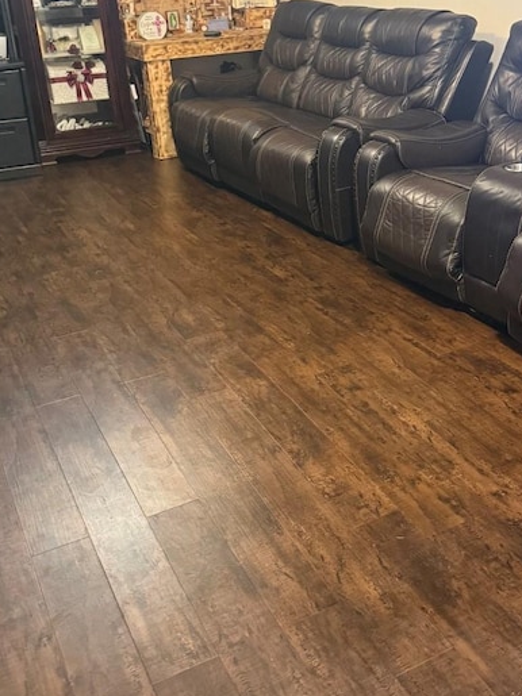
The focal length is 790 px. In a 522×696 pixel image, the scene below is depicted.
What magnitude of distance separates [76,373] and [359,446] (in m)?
1.12

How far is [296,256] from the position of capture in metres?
3.84

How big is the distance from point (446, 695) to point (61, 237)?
3.25m

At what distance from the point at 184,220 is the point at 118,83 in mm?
1824

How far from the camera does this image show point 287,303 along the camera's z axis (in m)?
3.35

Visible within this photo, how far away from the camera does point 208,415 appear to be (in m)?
2.61

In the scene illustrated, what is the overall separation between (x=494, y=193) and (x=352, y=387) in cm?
88

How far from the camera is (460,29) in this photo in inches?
149

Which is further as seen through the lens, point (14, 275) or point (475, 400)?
point (14, 275)

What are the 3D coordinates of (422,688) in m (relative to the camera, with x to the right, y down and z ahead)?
(0.33, 0.69, 1.66)

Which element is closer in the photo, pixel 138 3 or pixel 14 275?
pixel 14 275

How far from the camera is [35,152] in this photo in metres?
5.34

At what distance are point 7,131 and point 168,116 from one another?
1079 mm

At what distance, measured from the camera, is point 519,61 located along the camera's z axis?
341cm

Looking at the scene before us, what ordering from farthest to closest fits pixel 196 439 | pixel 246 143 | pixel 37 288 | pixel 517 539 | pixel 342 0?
1. pixel 342 0
2. pixel 246 143
3. pixel 37 288
4. pixel 196 439
5. pixel 517 539

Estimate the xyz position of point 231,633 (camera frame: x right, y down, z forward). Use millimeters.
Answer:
(-62, 631, 1831)

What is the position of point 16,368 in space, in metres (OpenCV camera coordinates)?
(-0.90, 0.07, 2.99)

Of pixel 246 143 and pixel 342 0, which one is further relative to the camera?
pixel 342 0

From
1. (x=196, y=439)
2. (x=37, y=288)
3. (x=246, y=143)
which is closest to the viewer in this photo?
(x=196, y=439)

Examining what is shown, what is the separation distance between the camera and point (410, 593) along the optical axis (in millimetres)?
1881

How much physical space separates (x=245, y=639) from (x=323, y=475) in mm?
596

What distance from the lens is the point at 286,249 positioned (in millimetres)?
3930

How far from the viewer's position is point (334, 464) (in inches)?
91.9
